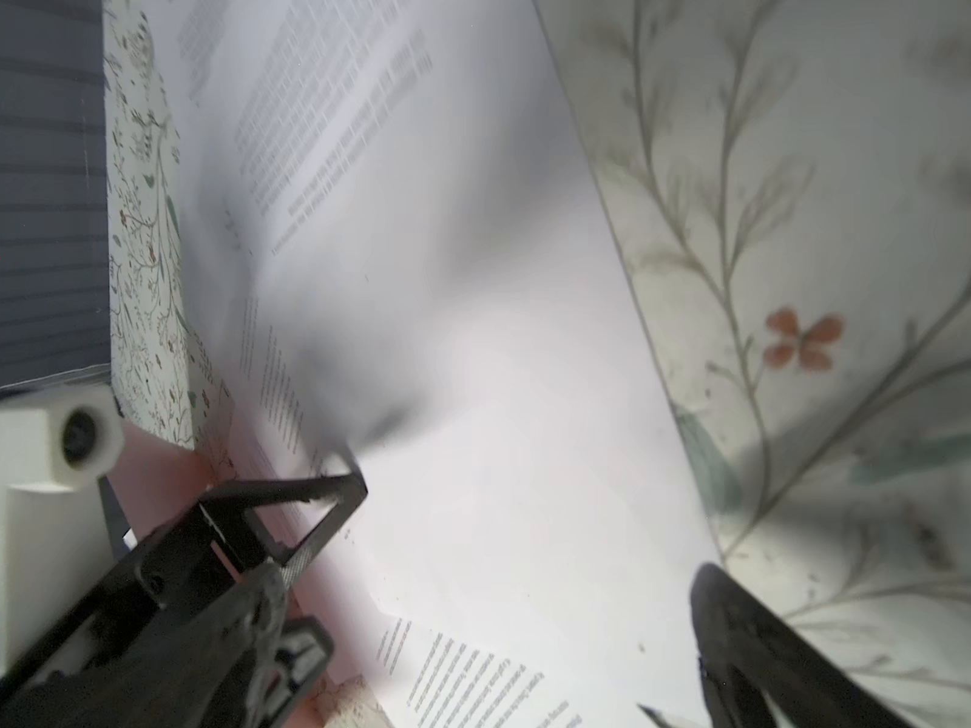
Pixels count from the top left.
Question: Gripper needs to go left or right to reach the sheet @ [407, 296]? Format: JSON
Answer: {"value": "left"}

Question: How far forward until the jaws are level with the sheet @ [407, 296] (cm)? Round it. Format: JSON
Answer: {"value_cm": 9}

